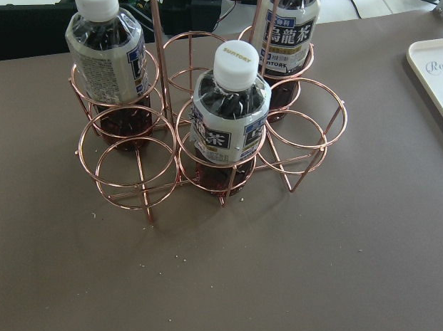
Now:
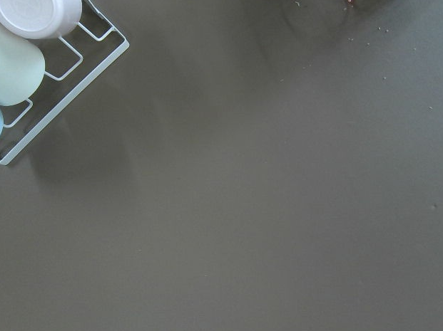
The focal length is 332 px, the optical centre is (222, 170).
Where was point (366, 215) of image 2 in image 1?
out of view
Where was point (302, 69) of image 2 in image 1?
[76, 296]
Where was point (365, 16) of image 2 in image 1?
[164, 239]
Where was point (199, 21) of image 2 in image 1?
out of view
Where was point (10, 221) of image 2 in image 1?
out of view
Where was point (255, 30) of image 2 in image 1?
[38, 239]
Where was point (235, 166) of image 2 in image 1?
out of view
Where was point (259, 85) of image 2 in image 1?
[18, 310]
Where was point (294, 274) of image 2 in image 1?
out of view
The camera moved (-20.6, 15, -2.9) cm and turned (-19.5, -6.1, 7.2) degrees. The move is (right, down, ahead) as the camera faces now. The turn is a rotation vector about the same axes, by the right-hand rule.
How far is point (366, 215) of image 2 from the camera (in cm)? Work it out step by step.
Match in image 1: out of view, so can't triangulate
Depth by eye ≈ 39.5 cm
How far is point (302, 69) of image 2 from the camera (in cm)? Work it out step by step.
Match in image 1: (76, 296)
Lens distortion: small
Without the rotation = (76, 296) rotated by (19.5, 6.1, -7.2) degrees = (133, 188)
Disparity in x = 133 - 302 = -169 px
Pixels from centre = 133 - 222 = -89 px
Depth = (focal length · move right - pixels from centre · move ahead) / disparity = (332 · (-20.6) - (-89) · (-2.9)) / (-169) = (-6839.2 - 258.1) / (-169) = -7097.3 / (-169) = 42.0 cm
